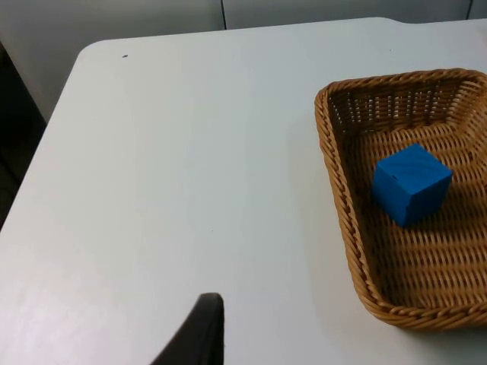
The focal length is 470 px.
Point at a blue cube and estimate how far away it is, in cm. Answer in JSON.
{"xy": [412, 182], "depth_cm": 43.4}
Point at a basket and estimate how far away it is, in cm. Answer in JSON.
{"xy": [420, 274], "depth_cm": 43.1}
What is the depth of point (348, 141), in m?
0.558
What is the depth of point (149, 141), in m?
0.614
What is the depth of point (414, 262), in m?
0.440
